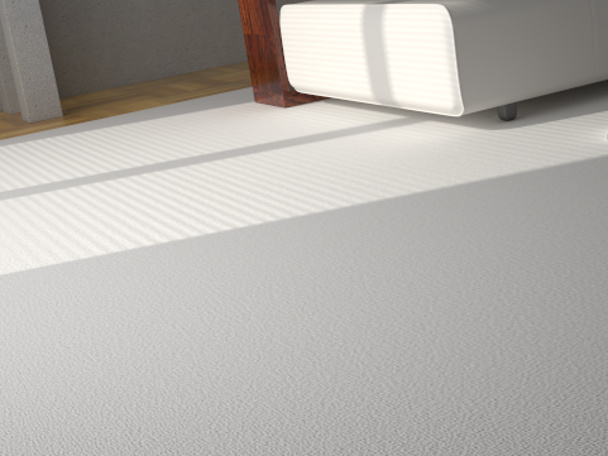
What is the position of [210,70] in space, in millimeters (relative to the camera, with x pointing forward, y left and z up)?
(7933, 660, 1120)

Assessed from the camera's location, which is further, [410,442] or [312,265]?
[312,265]

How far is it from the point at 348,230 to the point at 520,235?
1.81 ft

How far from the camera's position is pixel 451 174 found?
12.4ft

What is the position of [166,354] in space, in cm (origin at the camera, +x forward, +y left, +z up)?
(254, 31, -28)

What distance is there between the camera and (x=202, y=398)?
2.26 meters

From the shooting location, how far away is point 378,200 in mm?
3595

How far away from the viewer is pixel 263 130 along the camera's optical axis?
5.18 metres

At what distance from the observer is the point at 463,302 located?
2.56 meters

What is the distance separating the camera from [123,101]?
22.8ft

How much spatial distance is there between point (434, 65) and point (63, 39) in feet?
12.8

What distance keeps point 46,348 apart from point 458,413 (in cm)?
114

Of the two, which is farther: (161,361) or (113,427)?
(161,361)

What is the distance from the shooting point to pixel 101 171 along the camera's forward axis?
482 centimetres

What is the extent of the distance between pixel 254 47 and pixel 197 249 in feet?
8.96

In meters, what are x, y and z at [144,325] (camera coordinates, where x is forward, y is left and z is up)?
(2.76, 0.39, -0.24)

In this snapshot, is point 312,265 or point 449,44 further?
point 449,44

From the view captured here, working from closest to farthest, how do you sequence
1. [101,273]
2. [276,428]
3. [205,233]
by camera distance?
[276,428] → [101,273] → [205,233]

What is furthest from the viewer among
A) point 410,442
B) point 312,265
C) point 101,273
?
point 101,273

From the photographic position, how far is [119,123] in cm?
610

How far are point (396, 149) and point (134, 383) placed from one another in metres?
2.14

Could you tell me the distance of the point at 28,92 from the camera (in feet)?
21.6

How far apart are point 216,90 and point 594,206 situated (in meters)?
4.00
